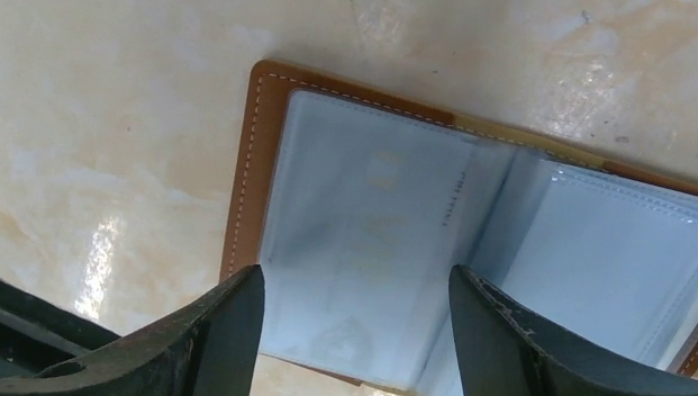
Find the distance between the point at (336, 113) and the point at (220, 243). (Unit: inches)
Answer:
Around 2.5 inches
Find the distance between the point at (209, 339) and the point at (455, 16). (Unit: inches)
Answer:
Around 3.9 inches
Find the distance between the point at (695, 360) and the point at (652, 362). (Unit: inches)
Answer:
Around 0.7 inches
Which is closer: the point at (209, 339), the point at (652, 362)?
Answer:
The point at (209, 339)
depth of the point at (146, 231)
(Unit: inches)
Answer:
Around 6.7 inches
